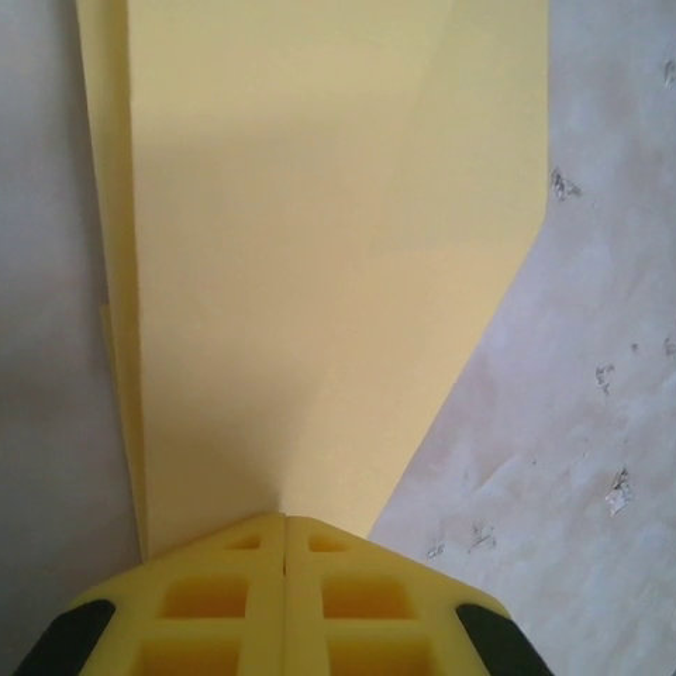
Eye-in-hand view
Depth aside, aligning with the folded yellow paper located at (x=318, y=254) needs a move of 0.01 meters to the right and 0.05 meters up.
